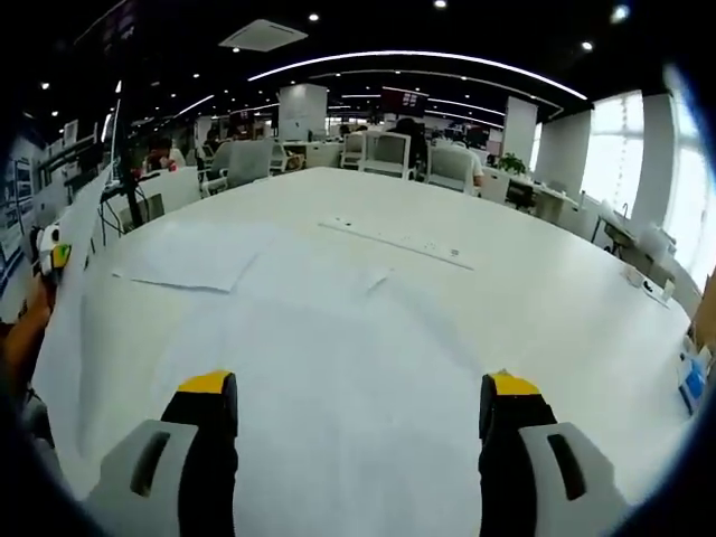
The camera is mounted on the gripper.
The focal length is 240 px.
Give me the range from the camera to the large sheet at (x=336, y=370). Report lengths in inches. Close to 7.0 in.
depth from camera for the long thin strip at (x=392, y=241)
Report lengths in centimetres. Around 38.8 cm.
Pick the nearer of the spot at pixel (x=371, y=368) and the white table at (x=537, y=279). Going with the spot at pixel (x=371, y=368).
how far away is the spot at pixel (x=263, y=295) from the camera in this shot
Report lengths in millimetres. 251 mm from the camera.
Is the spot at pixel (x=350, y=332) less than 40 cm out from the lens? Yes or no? Yes.
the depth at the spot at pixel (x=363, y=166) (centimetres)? About 211.0 cm from the camera.
